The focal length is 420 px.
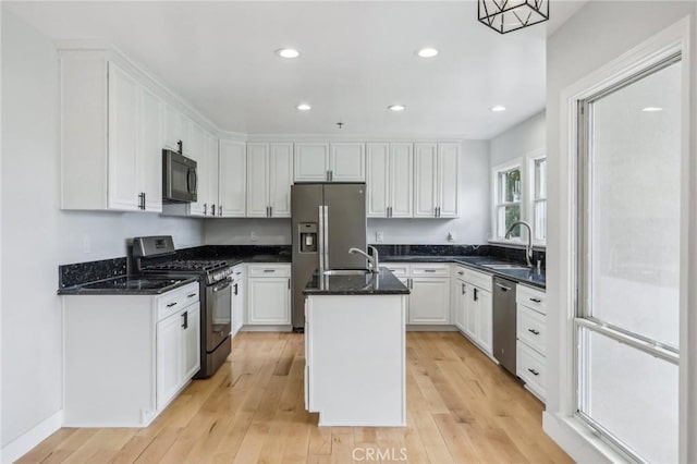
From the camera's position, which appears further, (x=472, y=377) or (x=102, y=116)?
(x=472, y=377)

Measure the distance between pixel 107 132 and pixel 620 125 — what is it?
298cm

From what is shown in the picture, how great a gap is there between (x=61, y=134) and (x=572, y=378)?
3.43 metres

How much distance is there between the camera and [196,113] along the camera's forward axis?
4223mm

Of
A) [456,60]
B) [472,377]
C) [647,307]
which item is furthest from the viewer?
[472,377]

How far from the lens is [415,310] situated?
4.99m

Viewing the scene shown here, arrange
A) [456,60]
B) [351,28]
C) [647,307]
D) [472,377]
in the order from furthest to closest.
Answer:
[472,377], [456,60], [351,28], [647,307]

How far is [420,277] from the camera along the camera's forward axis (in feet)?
16.4

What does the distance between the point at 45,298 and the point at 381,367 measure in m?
2.06

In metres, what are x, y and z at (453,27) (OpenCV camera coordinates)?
(0.61, -1.18, 2.42)

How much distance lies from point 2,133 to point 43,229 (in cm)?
57

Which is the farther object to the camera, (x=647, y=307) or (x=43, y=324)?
(x=43, y=324)

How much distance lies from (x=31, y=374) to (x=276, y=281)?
278 cm

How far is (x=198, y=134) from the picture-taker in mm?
4410

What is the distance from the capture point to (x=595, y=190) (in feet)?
7.59

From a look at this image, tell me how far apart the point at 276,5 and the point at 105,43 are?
121 cm

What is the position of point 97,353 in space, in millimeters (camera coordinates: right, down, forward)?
(-1575, 762, 2617)

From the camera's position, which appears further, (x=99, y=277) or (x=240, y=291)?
(x=240, y=291)

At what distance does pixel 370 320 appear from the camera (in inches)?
102

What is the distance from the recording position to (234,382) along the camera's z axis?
11.1ft

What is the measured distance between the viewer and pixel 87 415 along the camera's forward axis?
261 cm

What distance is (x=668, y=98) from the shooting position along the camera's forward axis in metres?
1.81

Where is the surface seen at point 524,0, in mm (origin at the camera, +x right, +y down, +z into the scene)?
(646, -850, 1532)
